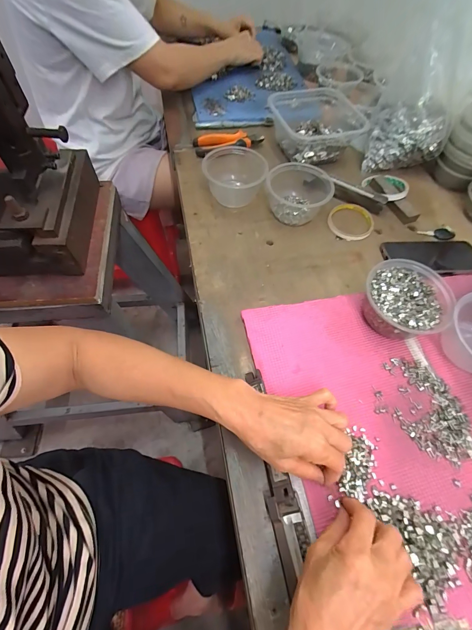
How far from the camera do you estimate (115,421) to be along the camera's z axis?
105.1 cm

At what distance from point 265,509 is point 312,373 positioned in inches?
6.62

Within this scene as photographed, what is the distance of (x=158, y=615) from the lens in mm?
626

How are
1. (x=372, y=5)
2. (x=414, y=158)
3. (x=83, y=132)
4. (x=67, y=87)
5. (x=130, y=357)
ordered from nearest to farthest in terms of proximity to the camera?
(x=130, y=357) < (x=414, y=158) < (x=67, y=87) < (x=83, y=132) < (x=372, y=5)

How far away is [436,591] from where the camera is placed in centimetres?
28.8

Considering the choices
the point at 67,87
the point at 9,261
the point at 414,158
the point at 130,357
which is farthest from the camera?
the point at 67,87

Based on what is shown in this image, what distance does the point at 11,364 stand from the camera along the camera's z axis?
0.836 feet

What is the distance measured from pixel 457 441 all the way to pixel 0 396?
0.483 m

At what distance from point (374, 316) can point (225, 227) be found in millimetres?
295

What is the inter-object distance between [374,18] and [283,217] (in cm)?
86.0

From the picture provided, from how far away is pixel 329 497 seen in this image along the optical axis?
0.328 meters

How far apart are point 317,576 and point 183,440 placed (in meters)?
0.825

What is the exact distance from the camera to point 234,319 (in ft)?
1.464

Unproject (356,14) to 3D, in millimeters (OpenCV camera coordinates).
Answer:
(374, -934, 930)

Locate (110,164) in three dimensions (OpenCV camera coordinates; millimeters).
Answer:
(-330, -398, 791)

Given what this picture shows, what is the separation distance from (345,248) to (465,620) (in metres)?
0.477

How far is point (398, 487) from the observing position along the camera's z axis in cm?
33.7

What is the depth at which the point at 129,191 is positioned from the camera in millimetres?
836

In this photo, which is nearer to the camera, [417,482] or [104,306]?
[417,482]

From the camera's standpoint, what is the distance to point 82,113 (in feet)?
2.454

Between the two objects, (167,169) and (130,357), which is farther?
(167,169)

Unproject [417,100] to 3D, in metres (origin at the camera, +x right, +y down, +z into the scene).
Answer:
(0.355, -0.419, 0.586)

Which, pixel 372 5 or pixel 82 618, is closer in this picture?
pixel 82 618
